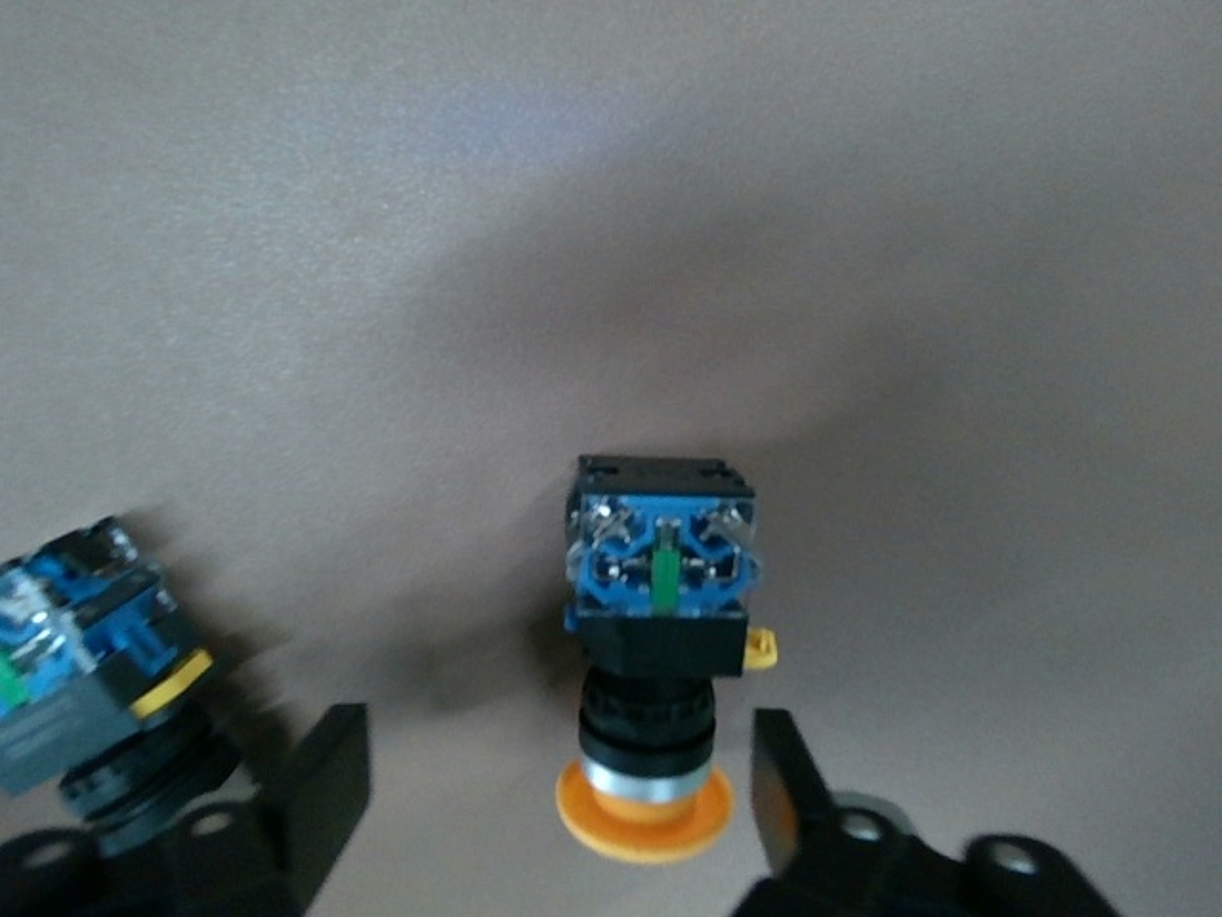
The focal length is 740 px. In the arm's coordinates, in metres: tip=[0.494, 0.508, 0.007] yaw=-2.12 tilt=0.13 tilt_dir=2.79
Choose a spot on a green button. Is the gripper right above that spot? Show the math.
Green button: at (86, 660)
Where the gripper would land: (568, 691)
Gap right in the picture ≈ -0.094 m
Gap up in the picture ≈ 0.025 m
Picture right, in the arm's axes = (cos(yaw), sin(yaw)) = (cos(-2.12), sin(-2.12)) = (-0.522, -0.853)
Picture up, in the arm's axes = (-sin(yaw), cos(yaw)) = (0.853, -0.522)
Move = gap right · picture right + gap up · picture up = -0.094 · (-0.522, -0.853) + 0.025 · (0.853, -0.522) = (0.070, 0.067) m
New position = tip + move = (0.494, 0.508) + (0.070, 0.067) = (0.564, 0.575) m
Length of the move = √(0.070² + 0.067²) = 0.097 m
Lined up (within 0.02 m)? 0.097 ≥ 0.02, so no
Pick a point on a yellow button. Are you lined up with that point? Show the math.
Yellow button: at (655, 640)
Where the gripper would land: (568, 691)
Gap right in the picture ≈ 0.019 m
Gap up in the picture ≈ 0.028 m
Picture right, in the arm's axes = (cos(yaw), sin(yaw)) = (cos(-2.12), sin(-2.12)) = (-0.522, -0.853)
Picture up, in the arm's axes = (-sin(yaw), cos(yaw)) = (0.853, -0.522)
Move = gap right · picture right + gap up · picture up = 0.019 · (-0.522, -0.853) + 0.028 · (0.853, -0.522) = (0.014, -0.031) m
New position = tip + move = (0.494, 0.508) + (0.014, -0.031) = (0.508, 0.477) m
Length of the move = √(0.014² + (-0.031)²) = 0.034 m
Lined up (within 0.02 m)? 0.034 ≥ 0.02, so no
